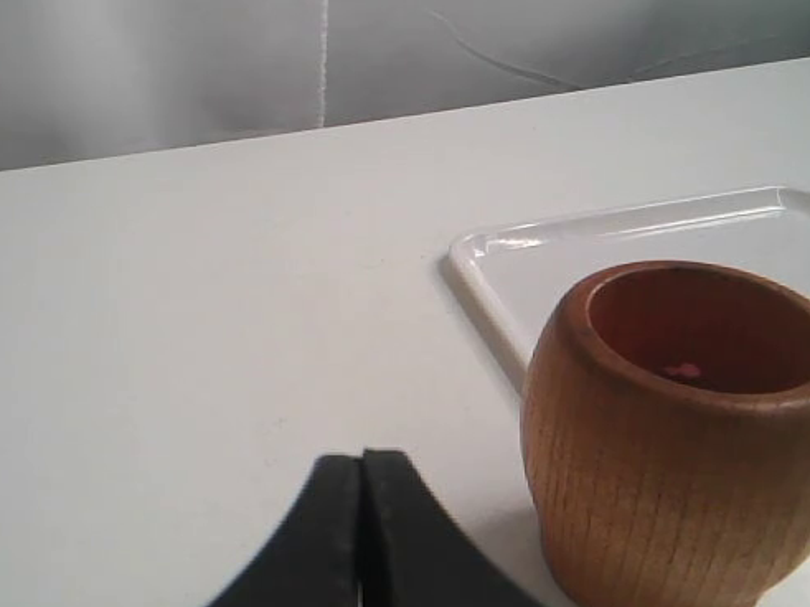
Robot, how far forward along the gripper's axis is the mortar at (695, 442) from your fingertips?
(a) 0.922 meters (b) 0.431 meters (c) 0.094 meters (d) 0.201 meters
(c) 0.094 meters
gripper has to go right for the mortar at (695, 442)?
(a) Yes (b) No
(a) Yes
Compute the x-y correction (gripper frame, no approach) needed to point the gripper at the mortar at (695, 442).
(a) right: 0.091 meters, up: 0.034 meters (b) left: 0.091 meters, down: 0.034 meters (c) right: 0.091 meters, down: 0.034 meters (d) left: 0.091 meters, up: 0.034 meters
(c) right: 0.091 meters, down: 0.034 meters
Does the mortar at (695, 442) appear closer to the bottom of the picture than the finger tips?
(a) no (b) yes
(a) no
